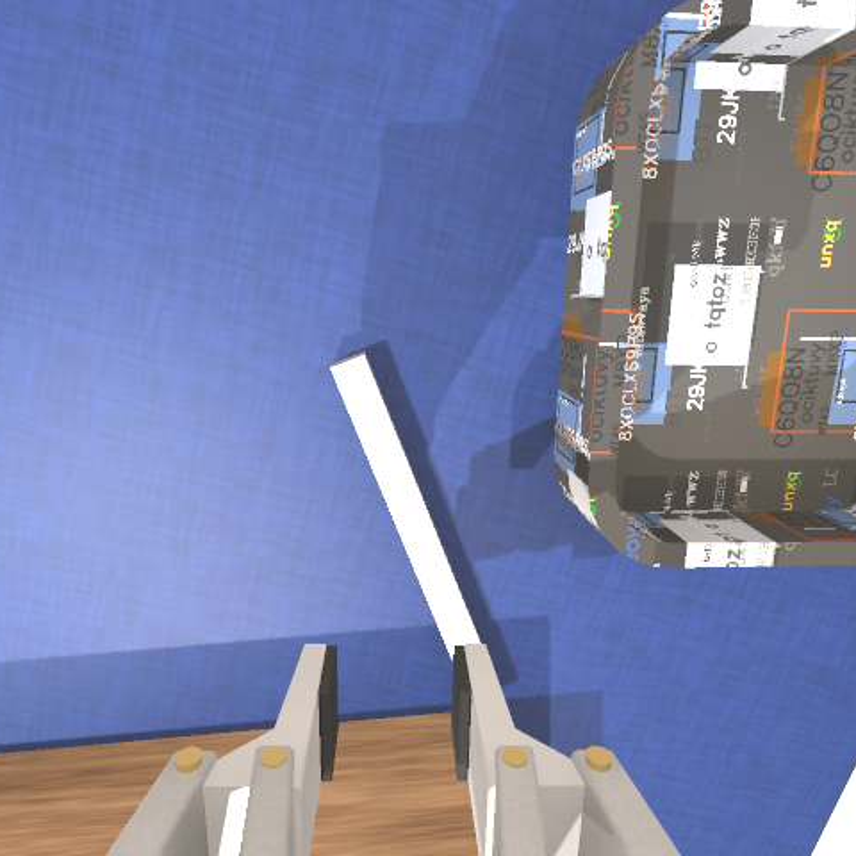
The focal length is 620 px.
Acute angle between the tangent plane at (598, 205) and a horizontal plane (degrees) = 90
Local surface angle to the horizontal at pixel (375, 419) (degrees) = 0
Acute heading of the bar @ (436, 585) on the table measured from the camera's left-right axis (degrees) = 69
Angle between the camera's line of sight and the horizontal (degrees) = 76
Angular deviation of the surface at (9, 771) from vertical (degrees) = 0
